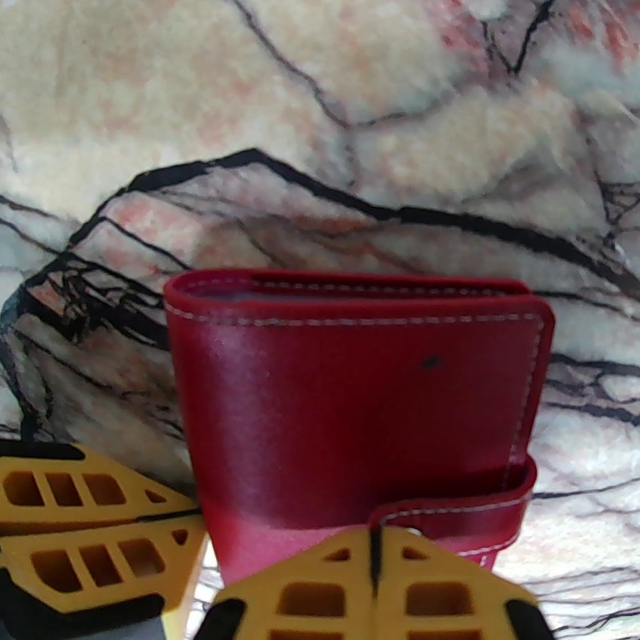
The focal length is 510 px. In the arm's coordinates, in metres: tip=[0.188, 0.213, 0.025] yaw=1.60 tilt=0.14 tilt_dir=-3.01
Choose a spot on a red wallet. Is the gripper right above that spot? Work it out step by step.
Red wallet: pixel (337, 401)
Spot straight below the gripper: (390, 495)
Error right in the image ≈ -0.009 m
Error up in the image ≈ 0.022 m
Image right, in the arm's axes = (cos(yaw), sin(yaw)) = (cos(1.60), sin(1.60)) = (-0.029, 1.000)
Image up, in the arm's axes = (-sin(yaw), cos(yaw)) = (-1.000, -0.029)
Move = error right × image right + error up × image up = -0.009 × (-0.029, 1.000) + 0.022 × (-1.000, -0.029) = (-0.022, -0.010) m
New position = tip + move = (0.188, 0.213) + (-0.022, -0.010) = (0.166, 0.203) m
Length of the move = √((-0.022)² + (-0.010)²) = 0.024 m
Lined up (within 0.02 m)? 0.024 ≥ 0.02, so no
